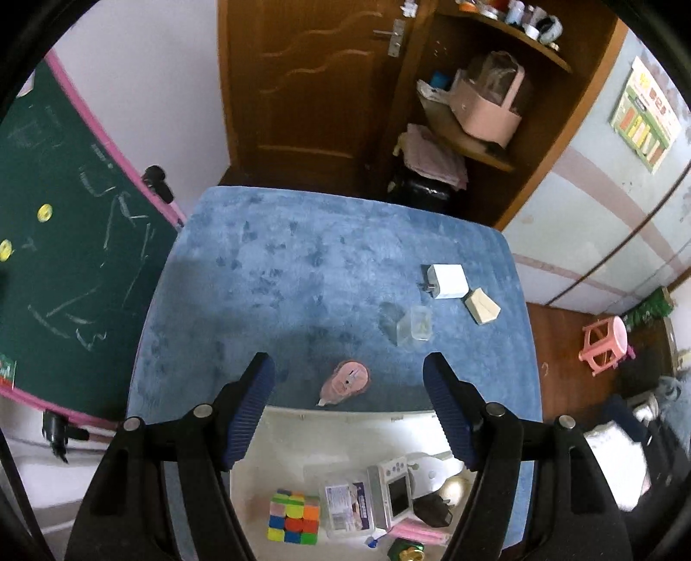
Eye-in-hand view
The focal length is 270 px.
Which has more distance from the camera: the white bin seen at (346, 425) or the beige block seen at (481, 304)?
The beige block.
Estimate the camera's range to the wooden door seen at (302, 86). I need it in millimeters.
966 millimeters.
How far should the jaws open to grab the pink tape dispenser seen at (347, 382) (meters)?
0.040 meters.
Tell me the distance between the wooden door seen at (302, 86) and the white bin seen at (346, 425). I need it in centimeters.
131.2 centimeters.
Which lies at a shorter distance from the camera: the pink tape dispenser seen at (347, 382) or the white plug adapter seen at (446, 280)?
The pink tape dispenser.
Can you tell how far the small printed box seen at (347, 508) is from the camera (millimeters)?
226 millimeters.
